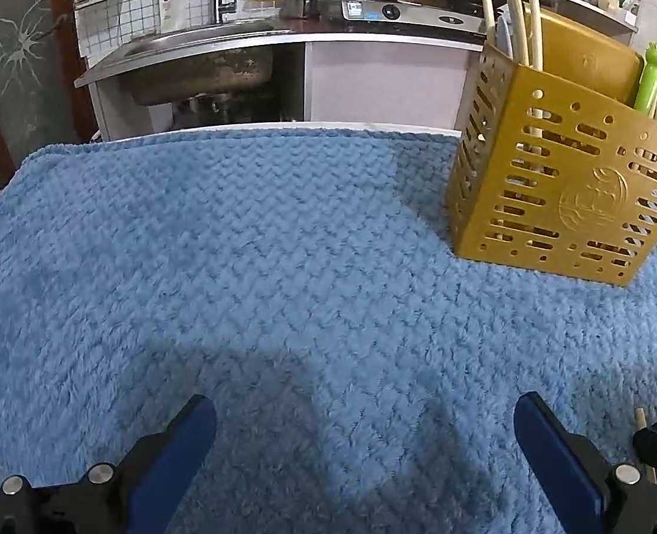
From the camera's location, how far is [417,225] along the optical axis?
249 mm

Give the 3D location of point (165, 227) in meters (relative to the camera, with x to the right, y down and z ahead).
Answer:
(-0.117, -0.030, 0.242)

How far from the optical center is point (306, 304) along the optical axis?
197 mm

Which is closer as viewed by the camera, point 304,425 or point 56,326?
point 304,425

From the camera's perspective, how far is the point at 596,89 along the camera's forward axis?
0.19 m

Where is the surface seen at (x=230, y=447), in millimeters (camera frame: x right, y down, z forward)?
(-44, 77, 141)

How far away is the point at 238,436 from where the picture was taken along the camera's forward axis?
145 millimetres

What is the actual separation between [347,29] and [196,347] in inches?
38.98

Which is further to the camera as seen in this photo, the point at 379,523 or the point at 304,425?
the point at 304,425

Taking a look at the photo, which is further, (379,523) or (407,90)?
(407,90)

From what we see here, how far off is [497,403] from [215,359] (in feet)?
0.47

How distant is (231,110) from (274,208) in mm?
1045

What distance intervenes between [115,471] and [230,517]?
0.08 metres

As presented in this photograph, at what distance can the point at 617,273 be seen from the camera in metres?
0.21

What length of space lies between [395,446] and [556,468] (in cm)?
8.2

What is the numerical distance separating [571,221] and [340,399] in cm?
17.5

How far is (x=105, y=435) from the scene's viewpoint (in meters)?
0.14

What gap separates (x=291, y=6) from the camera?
1.14 meters

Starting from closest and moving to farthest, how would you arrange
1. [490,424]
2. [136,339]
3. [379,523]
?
[379,523]
[490,424]
[136,339]

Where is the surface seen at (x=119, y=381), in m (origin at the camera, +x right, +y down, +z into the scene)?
(-0.109, 0.056, 0.159)

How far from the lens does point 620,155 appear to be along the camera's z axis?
152 millimetres

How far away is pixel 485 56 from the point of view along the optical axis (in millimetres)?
190

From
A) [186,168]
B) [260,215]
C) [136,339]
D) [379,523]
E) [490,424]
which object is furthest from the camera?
[186,168]
